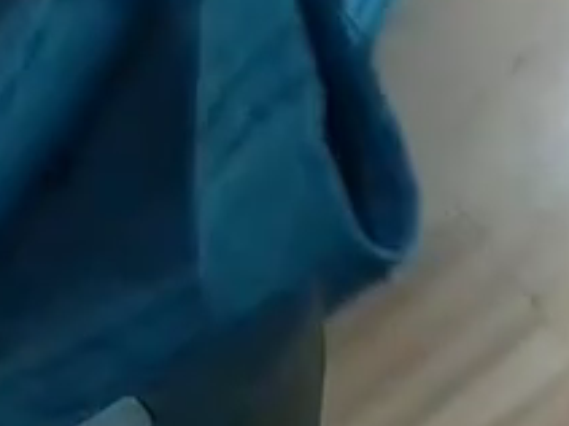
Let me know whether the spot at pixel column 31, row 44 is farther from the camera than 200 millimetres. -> no
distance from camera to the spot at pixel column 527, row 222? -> approximately 181 millimetres
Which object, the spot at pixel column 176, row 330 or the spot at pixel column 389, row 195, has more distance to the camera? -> the spot at pixel column 176, row 330
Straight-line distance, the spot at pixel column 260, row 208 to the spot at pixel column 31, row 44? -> approximately 62 millimetres
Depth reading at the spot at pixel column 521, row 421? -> approximately 179 millimetres
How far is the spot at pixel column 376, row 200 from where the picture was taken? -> approximately 137 millimetres
